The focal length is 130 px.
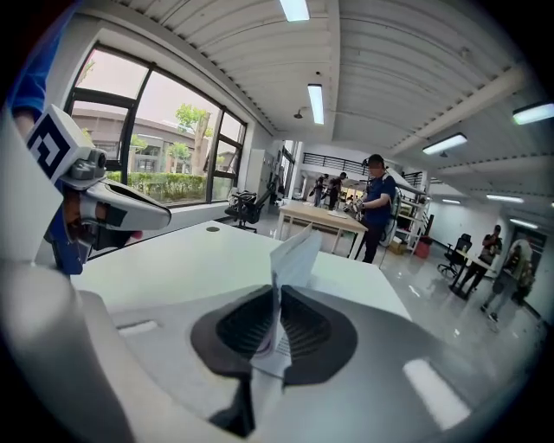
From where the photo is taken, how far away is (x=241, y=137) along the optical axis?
2.97m

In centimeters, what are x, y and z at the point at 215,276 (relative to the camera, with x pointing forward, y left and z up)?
(28.5, 14.9, -13.6)

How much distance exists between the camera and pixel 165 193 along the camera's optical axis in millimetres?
1772

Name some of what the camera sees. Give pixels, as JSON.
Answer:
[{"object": "white page", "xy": [291, 259]}]

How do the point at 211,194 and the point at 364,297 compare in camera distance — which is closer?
the point at 364,297

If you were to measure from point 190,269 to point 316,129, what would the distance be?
4.21 m

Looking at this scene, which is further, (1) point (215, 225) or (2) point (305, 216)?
(2) point (305, 216)

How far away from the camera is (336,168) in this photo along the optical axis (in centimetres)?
458.2

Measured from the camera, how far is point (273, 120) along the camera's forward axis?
124.69 inches

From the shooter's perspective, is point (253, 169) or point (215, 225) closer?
point (215, 225)

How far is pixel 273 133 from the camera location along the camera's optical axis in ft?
12.15

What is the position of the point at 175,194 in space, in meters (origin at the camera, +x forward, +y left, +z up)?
(1.952, 1.824, 0.466)

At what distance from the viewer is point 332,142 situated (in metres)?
3.39

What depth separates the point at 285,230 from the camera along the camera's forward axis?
3.04m

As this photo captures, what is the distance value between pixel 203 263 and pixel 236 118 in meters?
3.50

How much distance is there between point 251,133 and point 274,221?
241.2cm

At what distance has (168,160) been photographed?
5.364 ft

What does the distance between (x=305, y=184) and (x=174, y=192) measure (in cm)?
440.4
